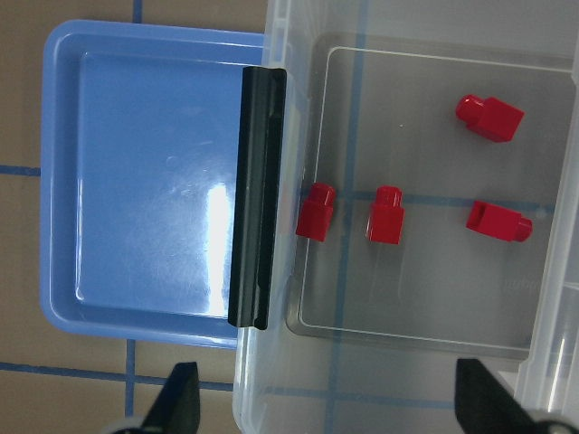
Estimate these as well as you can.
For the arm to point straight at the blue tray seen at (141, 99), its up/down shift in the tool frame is 0.151m up.
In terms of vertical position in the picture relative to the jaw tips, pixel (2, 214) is further up.
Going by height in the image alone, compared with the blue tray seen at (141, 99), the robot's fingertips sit lower.
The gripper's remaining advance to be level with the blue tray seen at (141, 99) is 0.308m.
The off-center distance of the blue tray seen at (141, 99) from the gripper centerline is 0.176m left.
